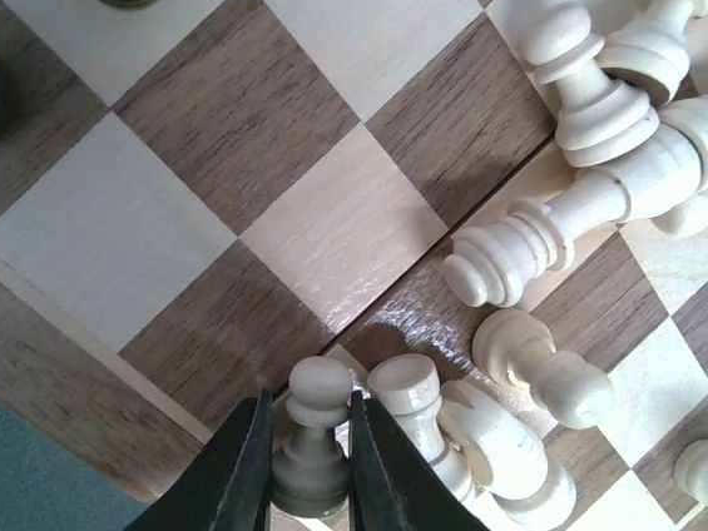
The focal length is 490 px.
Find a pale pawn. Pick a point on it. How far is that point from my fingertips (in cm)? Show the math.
Where the fingertips would meet: pixel (312, 423), depth ≈ 9.6 cm
Pale pawn: pixel (605, 118), depth ≈ 8.5 cm
Ahead = object depth - fingertip depth = 8.5 - 9.6 = -1.1 cm
Right of the fingertips ≈ 5.1 cm
Down from the fingertips ≈ -5.7 cm
Distance = √(ahead² + right² + down²) = √((-1.1)² + 5.1² + (-5.7)²) = 7.7 cm
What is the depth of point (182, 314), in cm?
9.0
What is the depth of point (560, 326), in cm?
11.1
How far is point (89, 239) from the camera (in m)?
0.083
